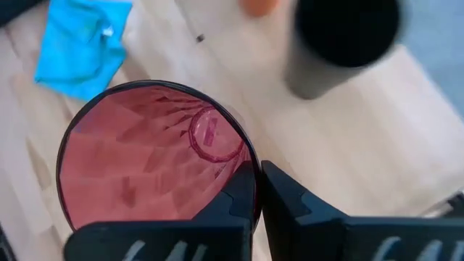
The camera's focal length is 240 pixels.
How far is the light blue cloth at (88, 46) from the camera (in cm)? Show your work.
Physical size ≈ 17.6 cm
Endpoints: (43, 38), (124, 54)
Apparent size = √((124 − 43)² + (54 − 38)²) = 83 px
Distance = focal length × physical size / apparent size = 240 × 17.6 / 83 = 50.9 cm
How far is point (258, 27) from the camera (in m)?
0.308
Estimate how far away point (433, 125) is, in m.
0.274
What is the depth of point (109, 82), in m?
0.473
